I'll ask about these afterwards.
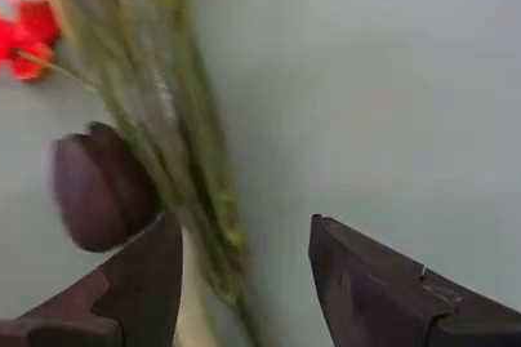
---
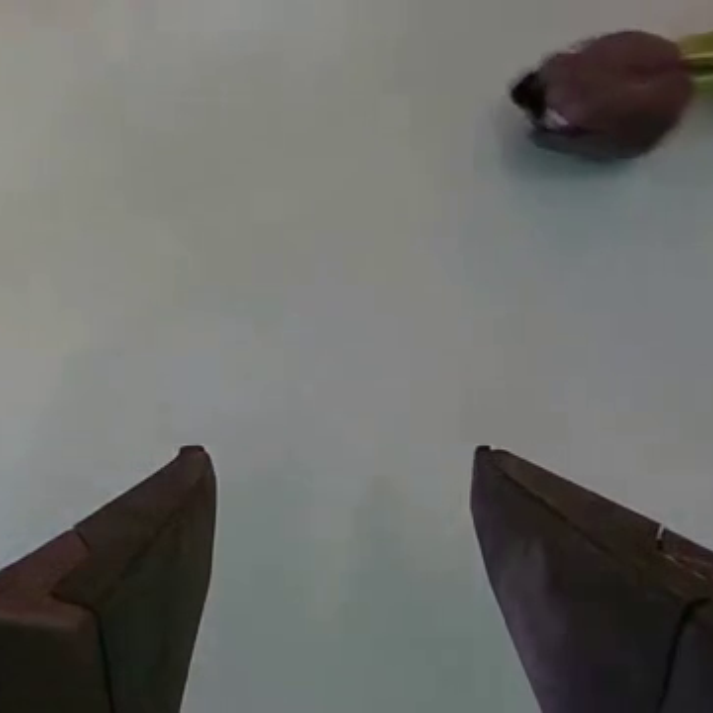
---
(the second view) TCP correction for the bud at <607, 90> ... Right 0.076 m / up 0.066 m.
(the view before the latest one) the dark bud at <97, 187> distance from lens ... 0.146 m.
